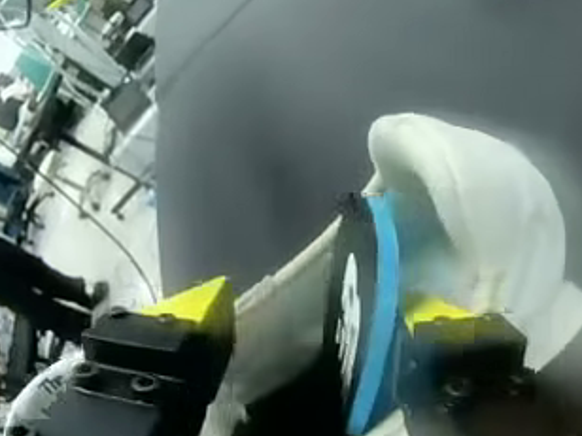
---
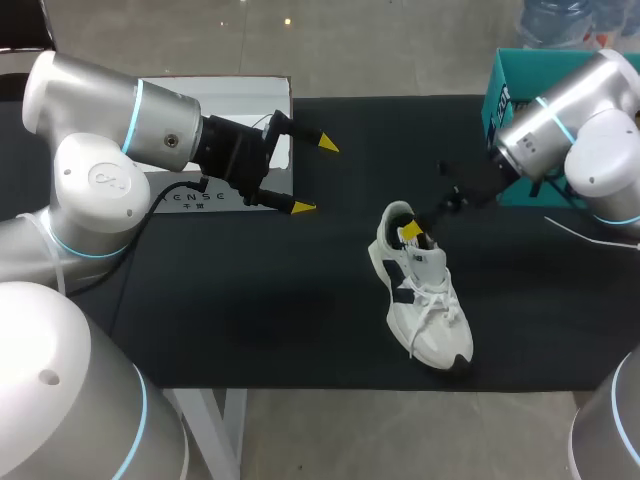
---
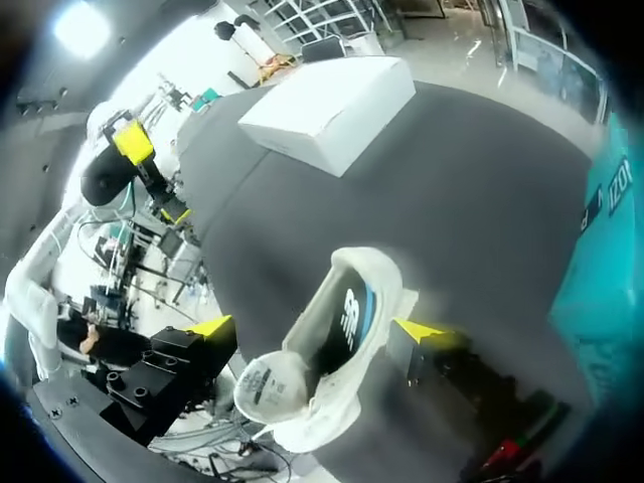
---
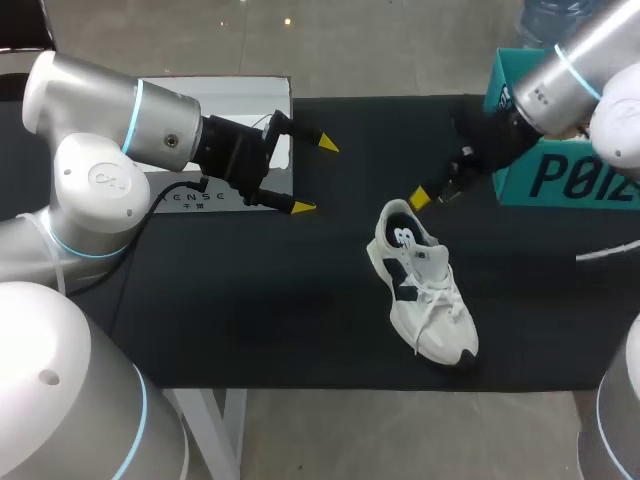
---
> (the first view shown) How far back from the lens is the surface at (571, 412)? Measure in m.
The camera is 0.13 m from the surface at (571, 412).
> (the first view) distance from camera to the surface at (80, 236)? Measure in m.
Around 2.70 m.
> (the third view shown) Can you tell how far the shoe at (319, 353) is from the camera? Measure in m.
It's 0.18 m away.
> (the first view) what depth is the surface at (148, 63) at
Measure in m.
It's about 2.15 m away.
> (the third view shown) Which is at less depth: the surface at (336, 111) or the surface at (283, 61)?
The surface at (336, 111) is closest.
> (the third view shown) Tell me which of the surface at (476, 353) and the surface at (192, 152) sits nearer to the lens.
The surface at (476, 353), by the look of it.
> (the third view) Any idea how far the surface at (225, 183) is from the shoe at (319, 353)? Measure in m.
I'd say 0.58 m.
